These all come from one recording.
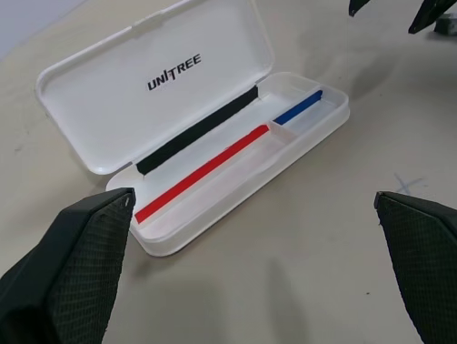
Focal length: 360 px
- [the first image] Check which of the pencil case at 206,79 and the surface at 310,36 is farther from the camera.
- The surface at 310,36
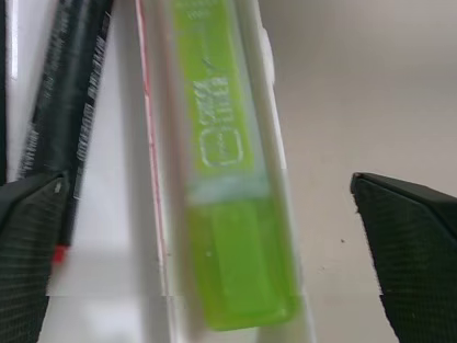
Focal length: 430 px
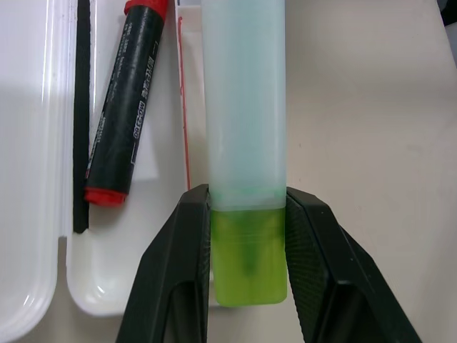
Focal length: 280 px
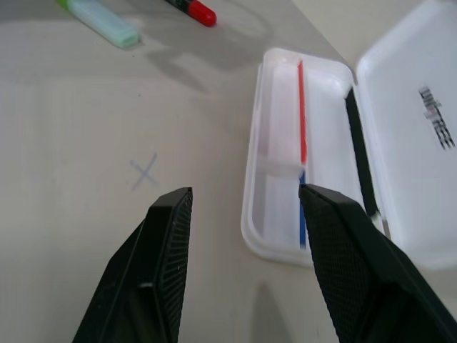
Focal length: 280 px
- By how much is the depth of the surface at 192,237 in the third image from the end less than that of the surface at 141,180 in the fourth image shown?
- 7.8 cm
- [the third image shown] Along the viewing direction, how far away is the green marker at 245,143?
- 8.6 cm
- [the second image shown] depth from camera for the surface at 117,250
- 13.0 cm
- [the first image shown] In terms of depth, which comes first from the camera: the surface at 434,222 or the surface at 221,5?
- The surface at 434,222
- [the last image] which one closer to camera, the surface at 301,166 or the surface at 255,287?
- The surface at 255,287
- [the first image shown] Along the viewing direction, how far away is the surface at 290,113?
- 29.2 cm
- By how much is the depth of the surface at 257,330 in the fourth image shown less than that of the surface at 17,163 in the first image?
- 22.5 cm
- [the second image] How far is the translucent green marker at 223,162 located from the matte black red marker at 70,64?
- 5.3 cm
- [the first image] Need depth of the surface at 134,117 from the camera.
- 28.2 cm
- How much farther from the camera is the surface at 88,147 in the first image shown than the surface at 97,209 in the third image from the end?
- 13.9 cm
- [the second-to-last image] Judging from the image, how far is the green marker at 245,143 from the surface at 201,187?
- 2.4 cm
